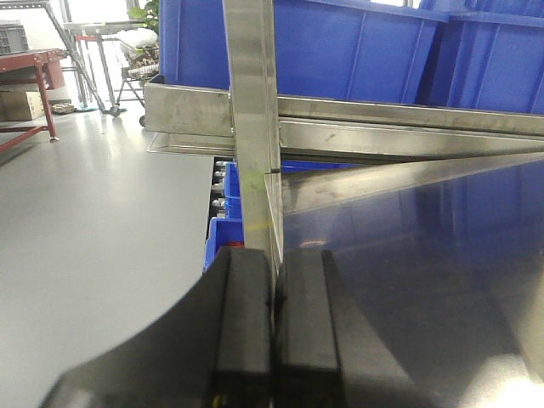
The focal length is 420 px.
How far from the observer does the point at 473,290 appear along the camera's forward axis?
0.322 metres

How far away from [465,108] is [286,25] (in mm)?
312

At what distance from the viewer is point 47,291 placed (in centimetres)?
157.6

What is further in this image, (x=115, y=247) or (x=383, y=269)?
(x=115, y=247)

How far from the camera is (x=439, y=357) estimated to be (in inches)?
10.27

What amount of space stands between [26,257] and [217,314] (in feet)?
6.582

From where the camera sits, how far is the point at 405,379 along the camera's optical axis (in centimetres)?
6.9

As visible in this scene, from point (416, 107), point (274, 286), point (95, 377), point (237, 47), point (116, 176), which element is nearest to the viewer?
point (95, 377)

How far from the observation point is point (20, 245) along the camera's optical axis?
190.2cm

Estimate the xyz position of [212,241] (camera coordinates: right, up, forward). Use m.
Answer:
(-0.125, -0.139, 1.012)

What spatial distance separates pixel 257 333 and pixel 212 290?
0.017 m

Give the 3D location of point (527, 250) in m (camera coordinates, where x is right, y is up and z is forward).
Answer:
(0.232, -0.058, 0.371)

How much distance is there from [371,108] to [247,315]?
0.577 metres

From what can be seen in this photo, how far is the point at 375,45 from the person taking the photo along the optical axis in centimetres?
67.3

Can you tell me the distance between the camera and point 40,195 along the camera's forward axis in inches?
95.37

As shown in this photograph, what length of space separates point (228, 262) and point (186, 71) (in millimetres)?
591

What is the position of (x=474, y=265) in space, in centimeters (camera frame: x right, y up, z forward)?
(17.6, -6.8, 35.3)

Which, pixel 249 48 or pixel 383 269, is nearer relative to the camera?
pixel 383 269

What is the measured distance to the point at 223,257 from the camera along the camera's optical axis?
10.9 cm

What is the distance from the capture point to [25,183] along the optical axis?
2.624 meters

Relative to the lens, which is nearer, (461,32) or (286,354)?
(286,354)

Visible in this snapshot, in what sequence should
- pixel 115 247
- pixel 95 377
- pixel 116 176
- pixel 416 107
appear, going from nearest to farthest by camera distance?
pixel 95 377
pixel 416 107
pixel 115 247
pixel 116 176

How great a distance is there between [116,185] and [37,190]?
0.455 metres
